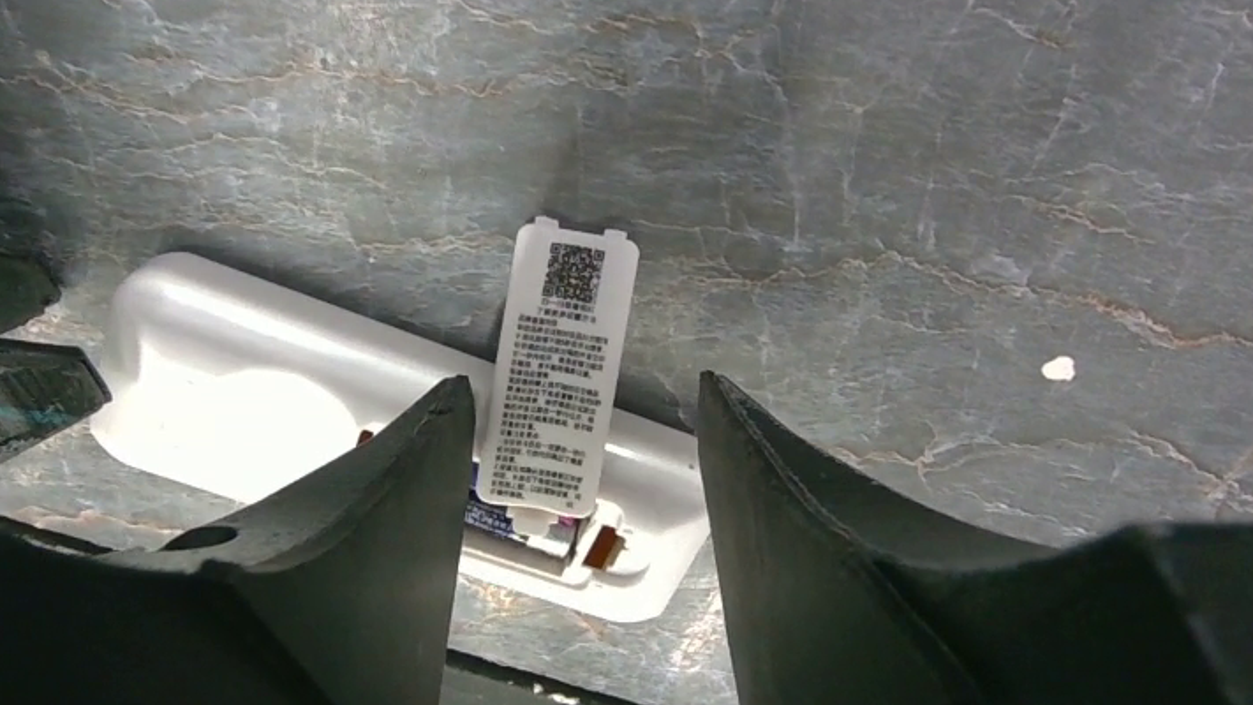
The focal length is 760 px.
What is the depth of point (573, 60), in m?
0.134
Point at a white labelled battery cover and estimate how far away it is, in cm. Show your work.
Location: (571, 282)
Opposite edges: (533, 506), (580, 233)
Span in the image = √((580 − 533)² + (506 − 233)²) = 277 px
Physical span ≈ 5.5 cm
Distance from the camera = focal length × physical span ÷ span in the image = 760 × 5.5 ÷ 277 = 15.1 cm
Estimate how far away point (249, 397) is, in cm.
15.0
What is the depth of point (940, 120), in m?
0.135
